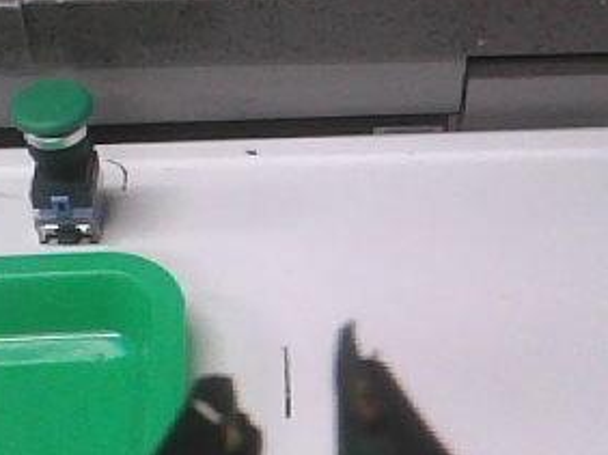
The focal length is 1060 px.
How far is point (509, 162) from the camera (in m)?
0.56
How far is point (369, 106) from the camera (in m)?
0.58
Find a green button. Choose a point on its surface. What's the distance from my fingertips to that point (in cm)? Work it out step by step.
Where the fingertips would meet: at (300, 449), depth: about 11.7 cm
Green button: at (57, 106), depth: about 48.3 cm
Forward = object depth - fingertip depth = 48.3 - 11.7 = 36.6 cm
Right of the fingertips: about -10.1 cm
Down from the fingertips: about -5.5 cm
Straight-line distance = sqrt(forward^2 + right^2 + down^2) = sqrt(36.6^2 + (-10.1)^2 + (-5.5)^2) = 38.4 cm
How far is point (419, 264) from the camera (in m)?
0.51
